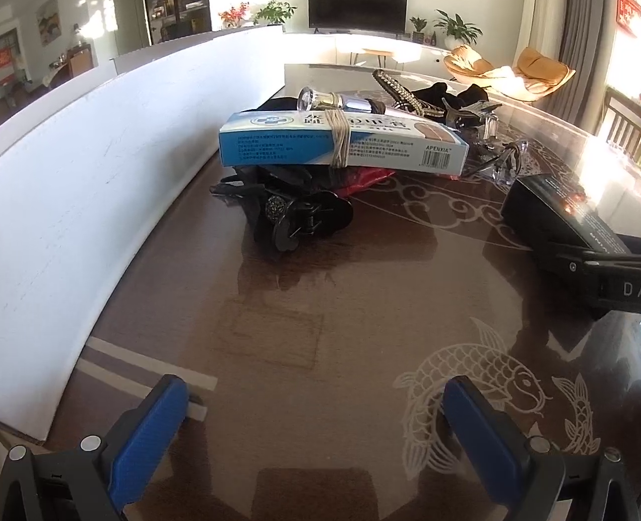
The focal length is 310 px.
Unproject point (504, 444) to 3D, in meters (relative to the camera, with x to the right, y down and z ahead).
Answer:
(0.050, 0.047, 0.060)

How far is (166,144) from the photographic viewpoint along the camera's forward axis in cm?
17.3

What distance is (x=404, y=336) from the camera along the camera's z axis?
12.8 centimetres

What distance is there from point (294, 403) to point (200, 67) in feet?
0.754

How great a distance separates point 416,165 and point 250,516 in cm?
18.5

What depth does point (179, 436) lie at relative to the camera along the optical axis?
95 millimetres

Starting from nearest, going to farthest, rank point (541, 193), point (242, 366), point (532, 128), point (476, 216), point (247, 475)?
point (247, 475) < point (242, 366) < point (541, 193) < point (476, 216) < point (532, 128)

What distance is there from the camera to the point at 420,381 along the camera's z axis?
11.3cm

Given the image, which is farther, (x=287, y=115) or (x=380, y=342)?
(x=287, y=115)

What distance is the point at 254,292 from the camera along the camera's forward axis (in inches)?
5.65

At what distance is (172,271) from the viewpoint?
15.3cm

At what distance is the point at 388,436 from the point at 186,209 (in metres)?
0.178

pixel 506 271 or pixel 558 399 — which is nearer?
pixel 558 399

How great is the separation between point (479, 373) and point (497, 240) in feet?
0.317

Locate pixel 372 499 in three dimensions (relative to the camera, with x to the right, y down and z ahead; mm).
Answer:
(19, 82, 81)

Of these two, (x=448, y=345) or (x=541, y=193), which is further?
(x=541, y=193)

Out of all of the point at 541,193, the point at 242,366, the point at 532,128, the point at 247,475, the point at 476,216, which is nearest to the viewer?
the point at 247,475

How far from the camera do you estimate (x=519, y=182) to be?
16.1 centimetres

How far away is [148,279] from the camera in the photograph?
0.490ft

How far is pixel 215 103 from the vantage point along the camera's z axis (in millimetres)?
225

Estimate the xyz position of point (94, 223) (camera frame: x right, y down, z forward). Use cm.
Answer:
(-11.1, -2.1, 12.2)

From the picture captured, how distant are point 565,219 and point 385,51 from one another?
9.061 ft

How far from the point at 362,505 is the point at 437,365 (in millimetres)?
65
